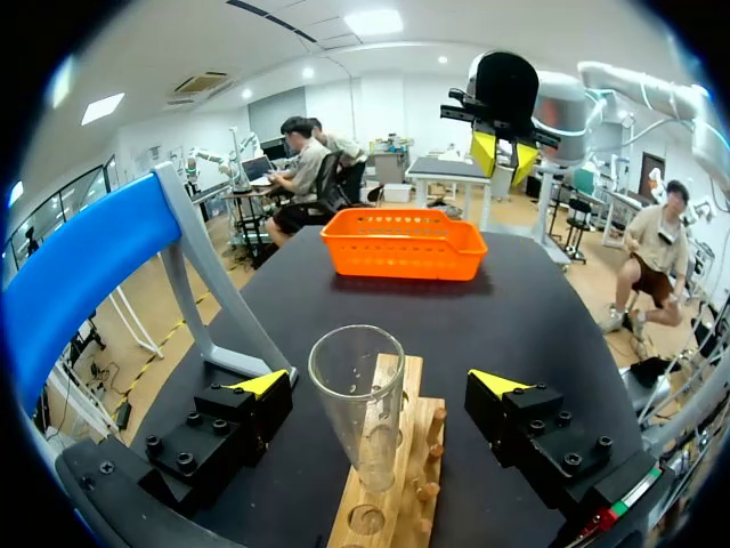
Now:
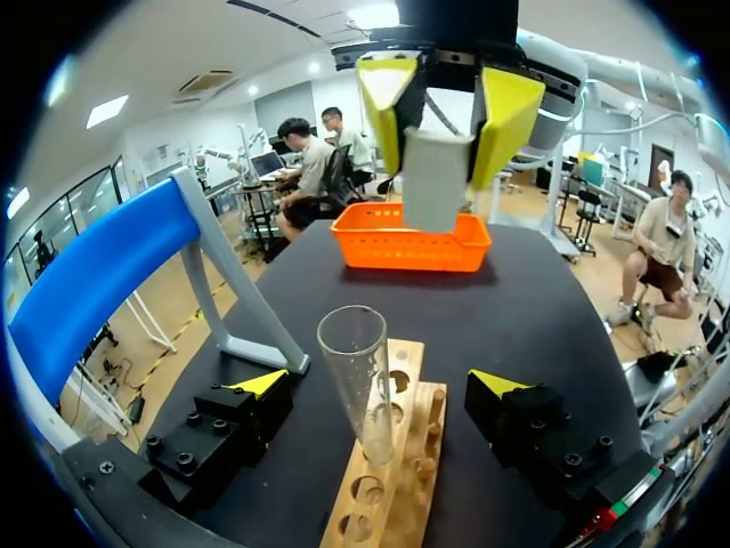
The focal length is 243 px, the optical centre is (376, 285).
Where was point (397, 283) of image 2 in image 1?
[389, 292]
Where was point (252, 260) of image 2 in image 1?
[241, 266]
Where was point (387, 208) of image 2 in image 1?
[379, 214]
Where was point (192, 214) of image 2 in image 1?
[173, 212]
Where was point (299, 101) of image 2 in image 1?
[292, 106]
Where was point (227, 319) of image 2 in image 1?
[211, 328]
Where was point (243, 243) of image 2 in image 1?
[232, 249]
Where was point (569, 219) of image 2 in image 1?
[559, 228]
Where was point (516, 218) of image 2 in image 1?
[506, 226]
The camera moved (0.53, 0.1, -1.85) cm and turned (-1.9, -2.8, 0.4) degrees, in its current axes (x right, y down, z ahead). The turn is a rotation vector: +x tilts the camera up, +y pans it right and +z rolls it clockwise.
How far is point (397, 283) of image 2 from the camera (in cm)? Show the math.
Same point in image 1: (389, 292)
Lens distortion: small
Without the rotation = (389, 292) rotated by (1.9, 2.8, -0.4) degrees = (401, 284)
Shift in x = 401 - 397 = 4 px, too small to triangulate
Estimated depth ≈ 42.9 cm
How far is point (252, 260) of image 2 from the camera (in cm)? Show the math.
Same point in image 1: (241, 266)
Lens distortion: too large to triangulate
Estimated depth ≈ 222.8 cm
